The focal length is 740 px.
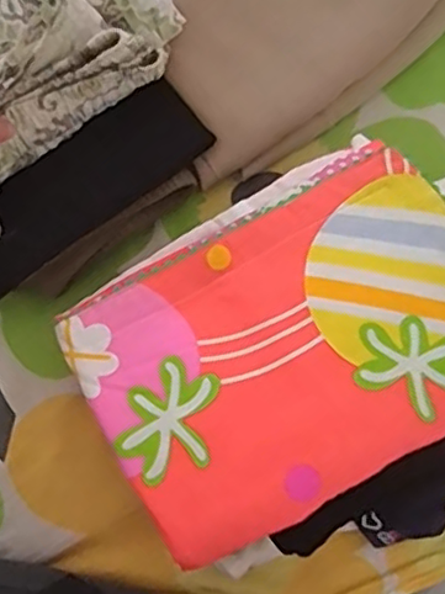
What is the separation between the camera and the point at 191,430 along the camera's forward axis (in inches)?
20.98

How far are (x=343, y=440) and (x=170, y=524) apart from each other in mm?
134

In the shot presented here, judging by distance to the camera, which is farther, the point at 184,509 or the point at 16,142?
the point at 16,142

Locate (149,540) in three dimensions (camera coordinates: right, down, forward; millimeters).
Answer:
(-60, 194, 598)

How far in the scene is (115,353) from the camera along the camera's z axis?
55.0 cm

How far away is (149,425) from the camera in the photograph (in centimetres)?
53.2

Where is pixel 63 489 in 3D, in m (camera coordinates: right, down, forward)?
(-0.131, 0.157, 0.600)

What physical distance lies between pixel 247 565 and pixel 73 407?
0.184 m

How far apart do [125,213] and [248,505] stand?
249 millimetres

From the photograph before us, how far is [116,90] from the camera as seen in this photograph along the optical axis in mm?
586

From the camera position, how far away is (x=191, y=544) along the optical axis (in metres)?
0.524

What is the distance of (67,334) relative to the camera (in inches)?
21.57

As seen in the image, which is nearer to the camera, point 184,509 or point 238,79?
point 184,509

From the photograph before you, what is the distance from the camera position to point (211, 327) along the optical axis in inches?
21.90

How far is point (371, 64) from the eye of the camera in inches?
26.00

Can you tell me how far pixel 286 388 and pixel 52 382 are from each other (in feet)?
0.662

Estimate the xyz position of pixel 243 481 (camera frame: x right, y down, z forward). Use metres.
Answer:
(0.013, 0.127, 0.523)

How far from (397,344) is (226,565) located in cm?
21.1

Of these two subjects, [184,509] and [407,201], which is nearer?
[184,509]

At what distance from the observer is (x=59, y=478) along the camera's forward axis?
23.58 inches

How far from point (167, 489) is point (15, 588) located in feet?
0.448
